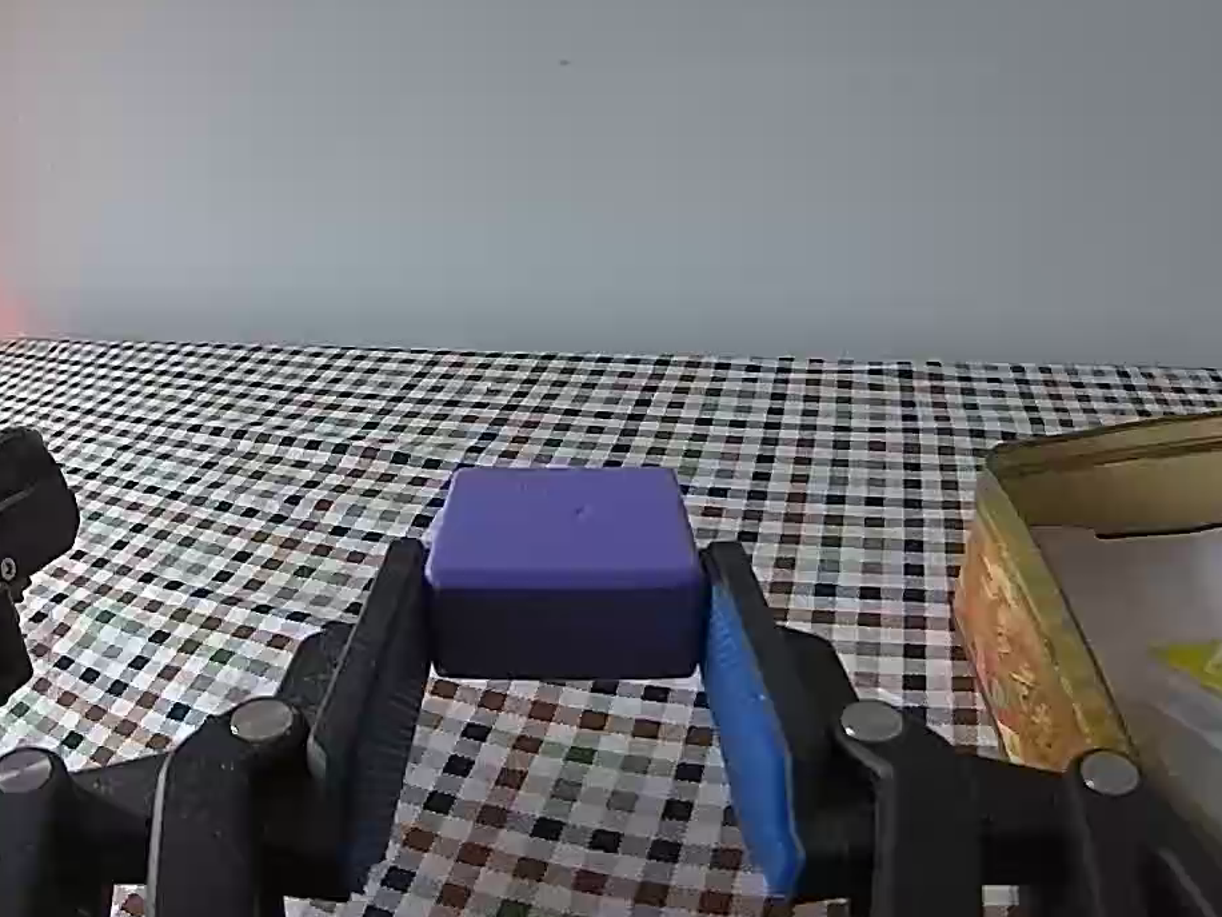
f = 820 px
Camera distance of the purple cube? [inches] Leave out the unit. 4.4
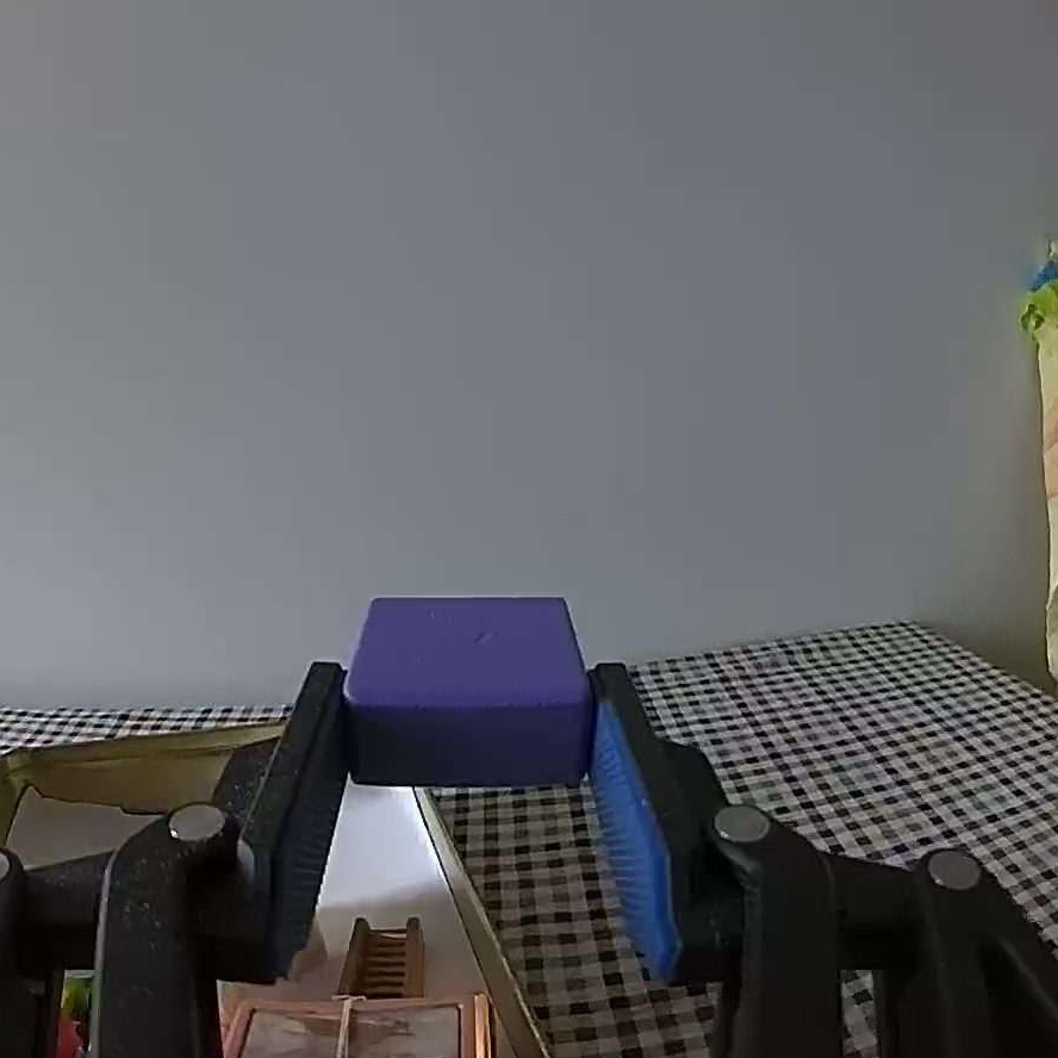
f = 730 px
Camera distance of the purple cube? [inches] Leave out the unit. 4.4
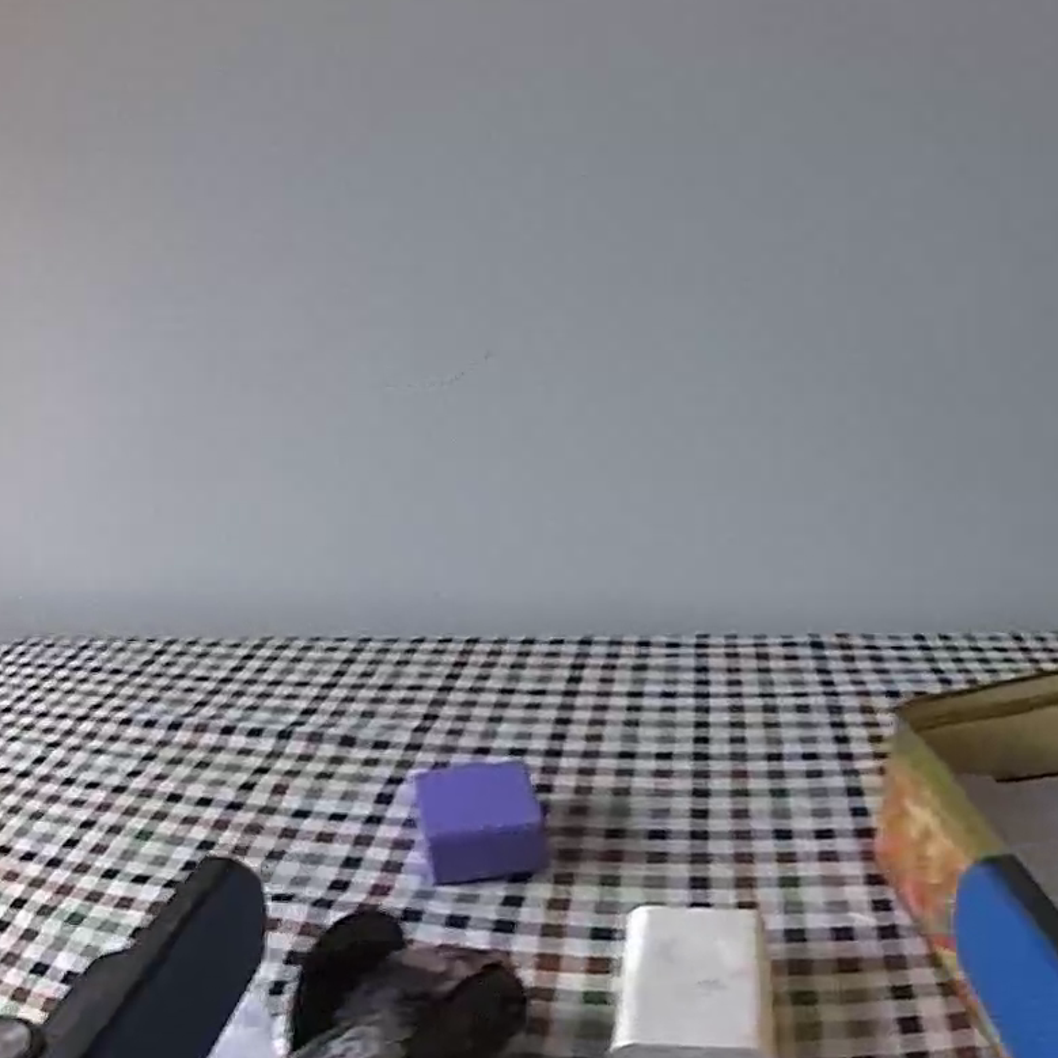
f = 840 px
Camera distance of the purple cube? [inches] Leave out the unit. 9.8
